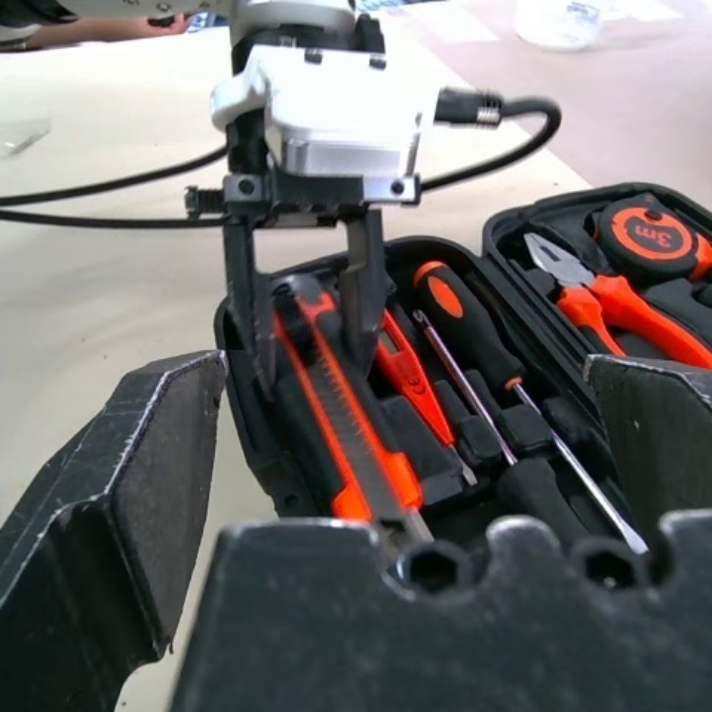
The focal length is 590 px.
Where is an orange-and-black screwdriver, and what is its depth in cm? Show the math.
Location: (340, 430)
Endpoints: (291, 439), (376, 399)
Apparent span = √((376 - 291)² + (439 - 399)²) = 94 px
Actual span ≈ 3.6 cm
Depth = focal length × actual span / apparent span = 590 × 3.6 / 94 = 22.6 cm
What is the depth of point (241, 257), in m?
0.22
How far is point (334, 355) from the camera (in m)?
0.25
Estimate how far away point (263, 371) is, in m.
0.24
